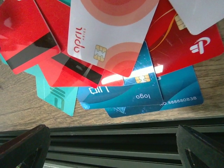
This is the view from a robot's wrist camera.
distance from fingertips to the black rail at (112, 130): 8.0 centimeters.
